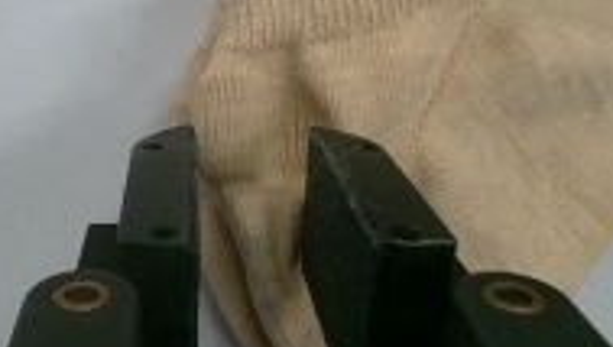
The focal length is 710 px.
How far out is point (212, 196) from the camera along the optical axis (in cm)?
11.3

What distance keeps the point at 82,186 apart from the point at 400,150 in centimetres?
5.5

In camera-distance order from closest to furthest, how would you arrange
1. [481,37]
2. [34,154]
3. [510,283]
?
[510,283] < [34,154] < [481,37]

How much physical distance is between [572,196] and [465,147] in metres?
0.026

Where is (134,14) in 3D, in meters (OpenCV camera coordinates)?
(-0.033, -0.031, 0.132)

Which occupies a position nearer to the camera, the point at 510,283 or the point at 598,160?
the point at 510,283

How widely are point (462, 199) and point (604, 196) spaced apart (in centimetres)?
3.2

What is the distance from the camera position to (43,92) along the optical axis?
0.389 ft

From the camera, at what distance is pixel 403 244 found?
7.7cm

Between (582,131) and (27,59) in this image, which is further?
(582,131)

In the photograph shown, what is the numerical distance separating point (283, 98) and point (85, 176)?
37 millimetres

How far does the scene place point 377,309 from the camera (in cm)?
7.9

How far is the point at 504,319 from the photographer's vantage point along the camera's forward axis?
0.073 m

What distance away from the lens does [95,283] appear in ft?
0.230

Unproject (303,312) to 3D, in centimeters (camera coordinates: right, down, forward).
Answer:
(-0.1, 2.1, 10.6)

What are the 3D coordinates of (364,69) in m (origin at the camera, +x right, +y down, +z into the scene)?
(0.009, -0.018, 0.125)

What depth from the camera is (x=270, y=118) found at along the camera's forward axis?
119 millimetres

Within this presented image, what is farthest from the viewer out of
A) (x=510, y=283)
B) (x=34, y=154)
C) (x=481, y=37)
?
(x=481, y=37)

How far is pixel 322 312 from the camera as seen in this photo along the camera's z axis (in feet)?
0.314

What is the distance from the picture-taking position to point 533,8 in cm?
14.9

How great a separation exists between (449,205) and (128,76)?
0.204 ft

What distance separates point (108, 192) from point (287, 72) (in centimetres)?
3.7
